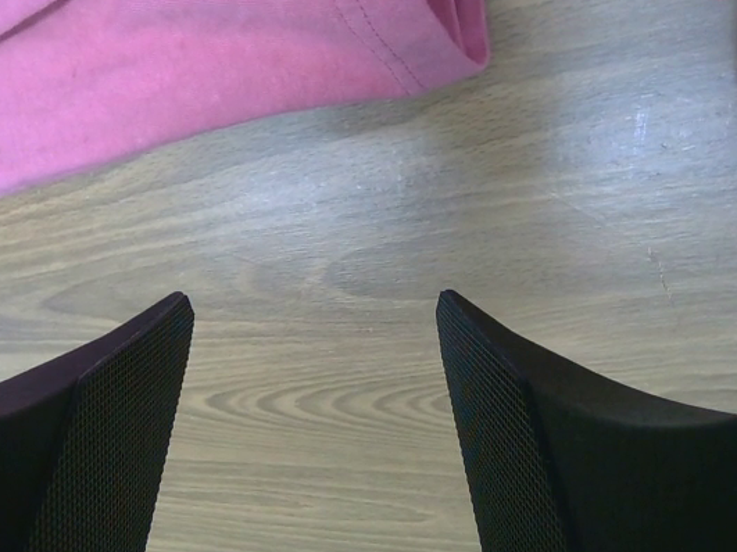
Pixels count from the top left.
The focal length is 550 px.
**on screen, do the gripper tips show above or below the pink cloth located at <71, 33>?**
below

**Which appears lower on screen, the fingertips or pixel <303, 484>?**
pixel <303, 484>

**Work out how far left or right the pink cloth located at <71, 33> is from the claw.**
left: 0.091m

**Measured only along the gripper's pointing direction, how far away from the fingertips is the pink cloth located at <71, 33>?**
~0.106m

